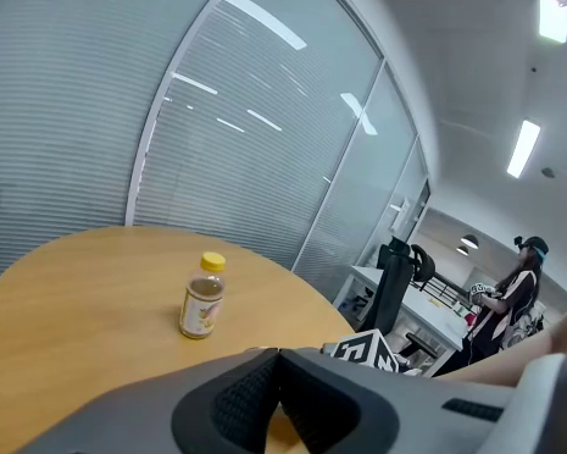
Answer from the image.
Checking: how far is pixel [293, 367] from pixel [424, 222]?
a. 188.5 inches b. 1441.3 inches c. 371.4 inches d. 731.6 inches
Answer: a.
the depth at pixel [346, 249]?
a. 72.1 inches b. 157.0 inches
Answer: a.
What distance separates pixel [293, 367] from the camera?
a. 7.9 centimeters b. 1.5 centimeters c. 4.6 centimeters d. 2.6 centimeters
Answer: a.
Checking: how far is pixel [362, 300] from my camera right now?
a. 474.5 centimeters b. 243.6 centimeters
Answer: b.
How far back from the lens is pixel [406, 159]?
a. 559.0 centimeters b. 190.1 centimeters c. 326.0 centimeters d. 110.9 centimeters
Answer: b.
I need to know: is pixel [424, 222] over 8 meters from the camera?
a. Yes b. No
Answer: b.
